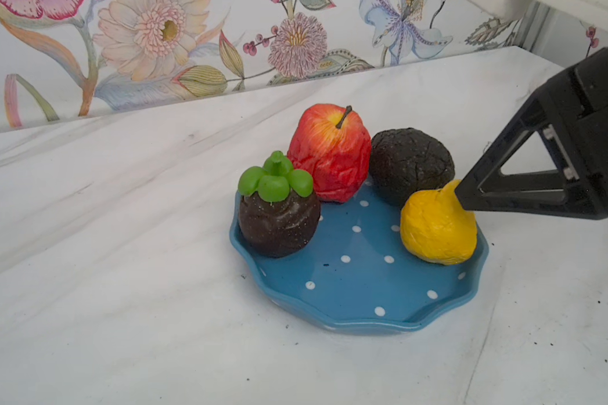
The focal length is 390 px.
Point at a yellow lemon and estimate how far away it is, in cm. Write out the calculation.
Location: (438, 224)
Edges: (426, 190), (449, 264)
Size in pixels = √((449 - 426)² + (264 - 190)²) = 77 px
True size ≈ 5.0 cm
Depth = focal length · true size / size in pixels = 390 · 5.0 / 77 = 25.3 cm
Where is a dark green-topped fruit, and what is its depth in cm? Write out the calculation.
Location: (279, 205)
Edges: (252, 167), (303, 246)
Size in pixels = √((303 - 252)² + (246 - 167)²) = 94 px
True size ≈ 6.2 cm
Depth = focal length · true size / size in pixels = 390 · 6.2 / 94 = 25.7 cm
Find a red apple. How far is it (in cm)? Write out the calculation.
Location: (329, 147)
Edges: (304, 112), (361, 185)
Size in pixels = √((361 - 304)² + (185 - 112)²) = 93 px
True size ≈ 7.1 cm
Depth = focal length · true size / size in pixels = 390 · 7.1 / 93 = 29.8 cm
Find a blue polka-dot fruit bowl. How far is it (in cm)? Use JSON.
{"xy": [352, 282], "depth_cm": 27.9}
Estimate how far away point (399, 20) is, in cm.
59.6
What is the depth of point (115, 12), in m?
0.43
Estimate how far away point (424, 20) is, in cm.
61.5
